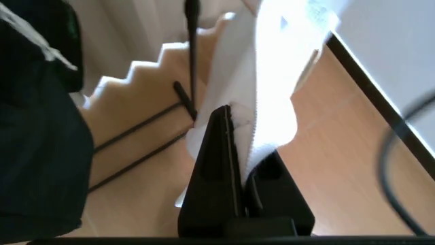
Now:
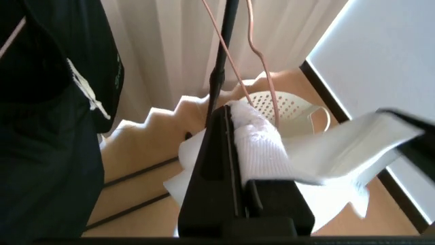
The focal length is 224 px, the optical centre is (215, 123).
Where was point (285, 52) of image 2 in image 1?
out of view
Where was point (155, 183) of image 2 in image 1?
[151, 137]
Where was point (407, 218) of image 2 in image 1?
[395, 137]
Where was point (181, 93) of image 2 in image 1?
[162, 41]
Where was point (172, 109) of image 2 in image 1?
[156, 61]
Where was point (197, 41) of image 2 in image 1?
out of view
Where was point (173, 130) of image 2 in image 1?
[160, 81]
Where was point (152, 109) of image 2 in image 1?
[133, 62]
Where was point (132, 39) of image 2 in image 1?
out of view
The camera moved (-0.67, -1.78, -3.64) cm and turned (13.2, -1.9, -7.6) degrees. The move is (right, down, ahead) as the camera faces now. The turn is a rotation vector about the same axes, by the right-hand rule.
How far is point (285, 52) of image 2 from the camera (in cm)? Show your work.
Same point in image 1: out of view, so can't triangulate
Depth by eye ~ 139.8 cm
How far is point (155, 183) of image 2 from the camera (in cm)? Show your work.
Same point in image 1: (151, 137)
Lens distortion: small
With the camera's turn undone = (151, 137) rotated by (-13.2, 1.9, 7.6) degrees = (152, 181)
Shift in x = 152 - 155 = -3 px, too small to triangulate
Depth by eye ~ 120.4 cm
